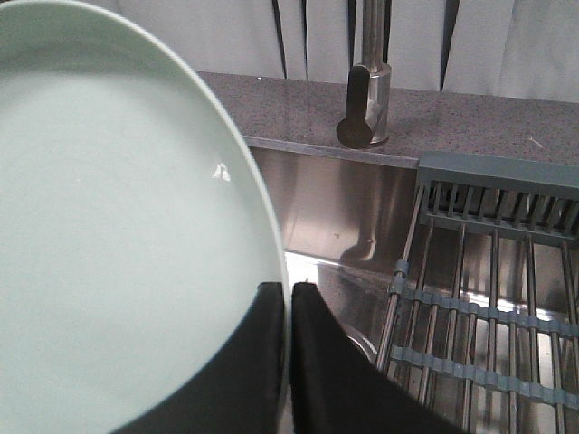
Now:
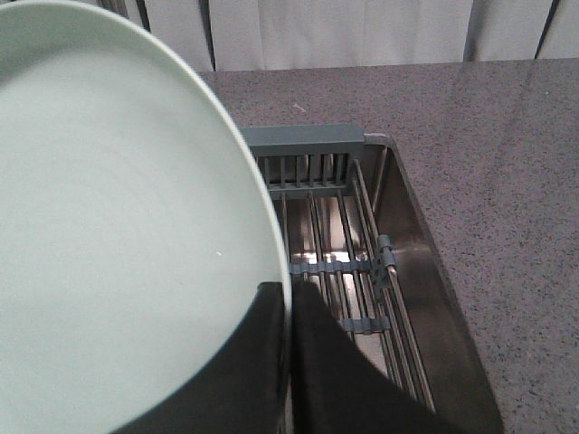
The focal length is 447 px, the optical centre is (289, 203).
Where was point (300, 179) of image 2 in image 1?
[520, 219]
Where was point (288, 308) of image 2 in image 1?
on the gripper
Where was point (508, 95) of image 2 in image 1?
out of view
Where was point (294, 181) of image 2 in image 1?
[511, 220]
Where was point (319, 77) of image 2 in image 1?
[562, 111]
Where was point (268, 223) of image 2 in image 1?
moved
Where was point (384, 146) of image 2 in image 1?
out of view
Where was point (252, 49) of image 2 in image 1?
[489, 72]
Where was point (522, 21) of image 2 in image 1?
out of view
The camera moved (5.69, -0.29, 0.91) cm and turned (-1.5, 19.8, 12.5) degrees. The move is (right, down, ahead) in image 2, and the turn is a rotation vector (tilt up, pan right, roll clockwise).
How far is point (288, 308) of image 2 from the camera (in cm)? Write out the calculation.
Match in image 1: it moves with the camera, so can't triangulate
Estimated depth: about 10.3 cm
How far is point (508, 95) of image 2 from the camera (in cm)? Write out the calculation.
Match in image 1: out of view, so can't triangulate
Estimated depth: about 59.6 cm
